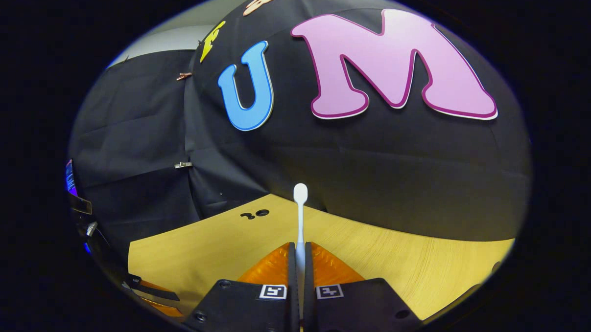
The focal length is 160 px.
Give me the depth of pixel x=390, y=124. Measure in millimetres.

Approx. 213 millimetres

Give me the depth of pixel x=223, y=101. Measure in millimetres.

Approx. 547 millimetres

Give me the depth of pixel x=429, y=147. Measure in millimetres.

Approx. 179 millimetres

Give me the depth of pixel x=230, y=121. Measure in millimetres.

Approx. 550 millimetres

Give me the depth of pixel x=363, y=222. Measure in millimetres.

Approx. 363 millimetres

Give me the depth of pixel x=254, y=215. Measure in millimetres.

Approx. 529 millimetres

